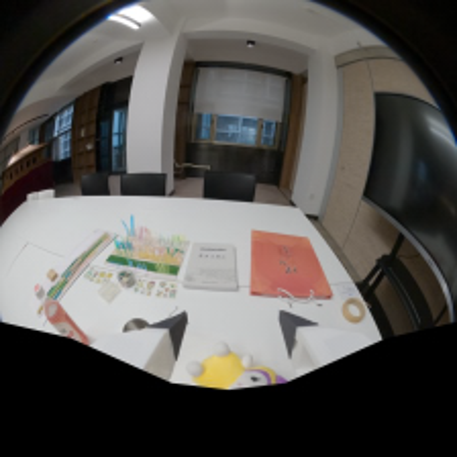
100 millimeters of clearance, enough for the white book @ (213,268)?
no

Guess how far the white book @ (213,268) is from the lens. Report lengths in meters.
Relative to the camera, the white book @ (213,268) sits at a depth of 0.602 meters.

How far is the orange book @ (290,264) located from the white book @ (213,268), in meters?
The Euclidean distance from the orange book @ (290,264) to the white book @ (213,268) measures 0.295 meters.

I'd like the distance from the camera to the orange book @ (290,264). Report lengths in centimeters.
The orange book @ (290,264) lies at roughly 64.9 centimeters from the camera.

